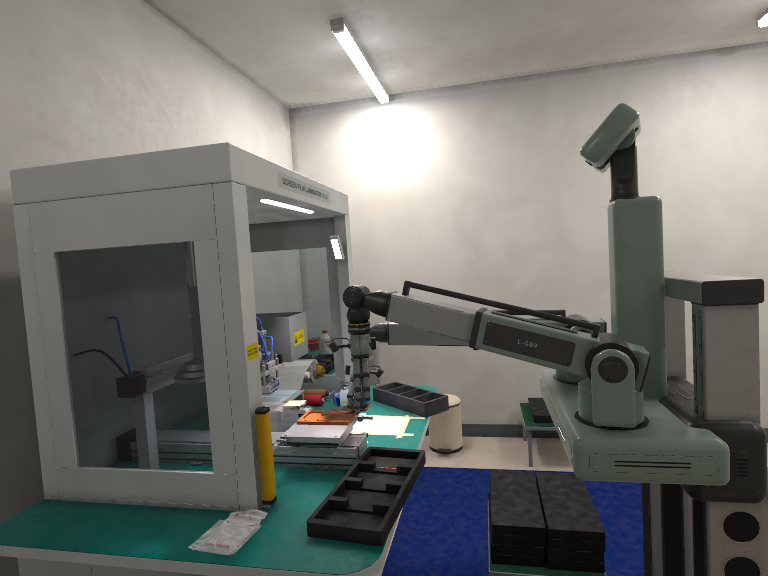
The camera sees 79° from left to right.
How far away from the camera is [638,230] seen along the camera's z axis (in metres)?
1.105

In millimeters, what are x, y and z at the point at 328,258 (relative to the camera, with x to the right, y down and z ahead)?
(-265, -141, 2206)

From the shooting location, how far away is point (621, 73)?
3231 mm

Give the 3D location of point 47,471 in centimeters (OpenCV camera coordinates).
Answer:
(-98.3, 53.6, 134.8)

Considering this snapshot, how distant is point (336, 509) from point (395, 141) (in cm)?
296.5

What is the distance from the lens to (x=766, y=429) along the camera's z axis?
3.188 m

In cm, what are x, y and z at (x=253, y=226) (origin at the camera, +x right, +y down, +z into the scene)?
(-64.3, -30.3, 227.6)

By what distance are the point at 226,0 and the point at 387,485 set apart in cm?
225.9

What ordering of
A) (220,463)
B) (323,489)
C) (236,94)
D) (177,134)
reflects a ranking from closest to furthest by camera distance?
(220,463)
(323,489)
(177,134)
(236,94)

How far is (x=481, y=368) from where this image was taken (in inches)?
140.93

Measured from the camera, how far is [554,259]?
341.1 centimetres

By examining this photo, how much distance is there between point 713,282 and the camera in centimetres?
92.6

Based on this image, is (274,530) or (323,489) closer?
(274,530)

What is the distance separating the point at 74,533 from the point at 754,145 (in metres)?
4.106

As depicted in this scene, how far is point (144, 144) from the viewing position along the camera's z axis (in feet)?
6.942

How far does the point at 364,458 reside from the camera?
143.7cm

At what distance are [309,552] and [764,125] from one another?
3.776 m

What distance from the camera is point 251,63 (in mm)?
2888

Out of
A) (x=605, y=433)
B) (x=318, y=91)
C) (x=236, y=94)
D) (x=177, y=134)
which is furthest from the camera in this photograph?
(x=318, y=91)

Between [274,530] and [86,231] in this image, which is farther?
[86,231]

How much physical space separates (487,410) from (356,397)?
8.772 feet

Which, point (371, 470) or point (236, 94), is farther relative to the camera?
point (236, 94)

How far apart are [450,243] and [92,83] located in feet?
8.029
